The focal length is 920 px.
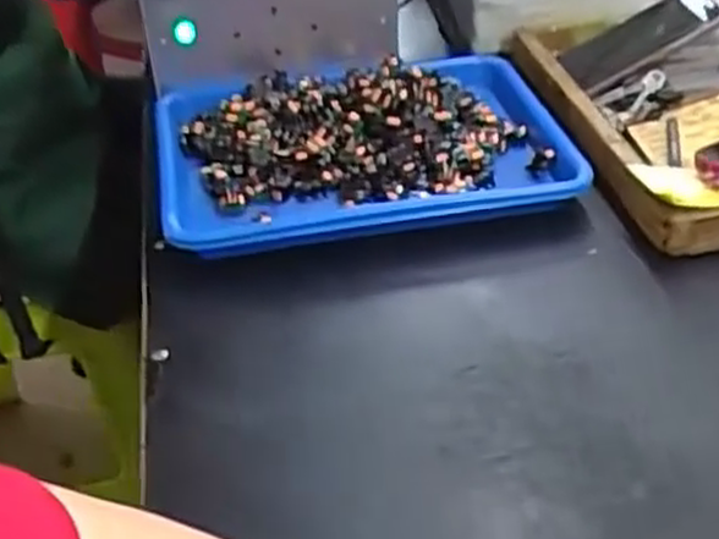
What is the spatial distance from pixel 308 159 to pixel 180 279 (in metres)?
0.15

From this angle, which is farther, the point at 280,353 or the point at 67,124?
the point at 67,124

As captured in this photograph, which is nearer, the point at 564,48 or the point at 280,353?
the point at 280,353

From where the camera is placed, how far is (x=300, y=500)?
54.1 centimetres

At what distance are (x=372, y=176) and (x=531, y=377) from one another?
0.24m

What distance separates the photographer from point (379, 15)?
84.9 centimetres

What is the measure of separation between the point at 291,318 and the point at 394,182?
0.527ft

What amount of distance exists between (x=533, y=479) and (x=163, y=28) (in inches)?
20.59

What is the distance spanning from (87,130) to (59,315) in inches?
8.93

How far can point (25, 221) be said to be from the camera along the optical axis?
0.99m

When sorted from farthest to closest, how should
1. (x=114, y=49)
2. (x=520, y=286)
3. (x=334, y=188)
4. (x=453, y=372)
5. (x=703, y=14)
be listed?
(x=114, y=49), (x=703, y=14), (x=334, y=188), (x=520, y=286), (x=453, y=372)

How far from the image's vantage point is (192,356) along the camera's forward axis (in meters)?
0.61

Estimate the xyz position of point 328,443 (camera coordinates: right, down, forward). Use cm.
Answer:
(-1.9, 10.5, 55.8)

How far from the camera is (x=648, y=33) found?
0.93m

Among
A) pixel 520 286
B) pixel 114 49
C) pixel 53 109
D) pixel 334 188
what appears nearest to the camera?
pixel 520 286

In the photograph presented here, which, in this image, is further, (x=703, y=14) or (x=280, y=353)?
(x=703, y=14)

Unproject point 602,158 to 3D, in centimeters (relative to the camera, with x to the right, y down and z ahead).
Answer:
(19.9, -9.1, 74.5)

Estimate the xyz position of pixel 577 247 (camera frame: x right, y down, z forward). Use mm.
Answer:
(166, -17, 692)

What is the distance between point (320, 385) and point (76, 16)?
1.53 metres

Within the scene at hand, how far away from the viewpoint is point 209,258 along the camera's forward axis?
0.70 metres

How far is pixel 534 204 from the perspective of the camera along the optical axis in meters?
0.70

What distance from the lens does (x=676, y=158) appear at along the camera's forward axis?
0.76m

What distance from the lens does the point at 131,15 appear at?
209.0 centimetres
